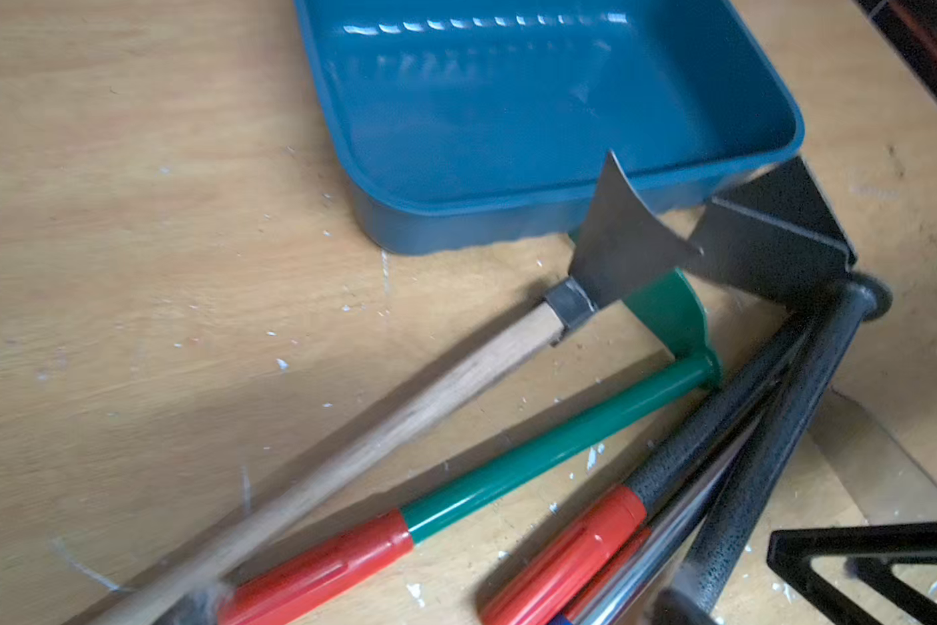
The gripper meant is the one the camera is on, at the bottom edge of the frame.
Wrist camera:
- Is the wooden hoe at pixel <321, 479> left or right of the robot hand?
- Left.
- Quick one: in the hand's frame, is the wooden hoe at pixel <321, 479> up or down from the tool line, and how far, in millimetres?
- Down by 83 mm.
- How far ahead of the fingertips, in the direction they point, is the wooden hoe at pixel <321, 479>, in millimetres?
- 133 mm.
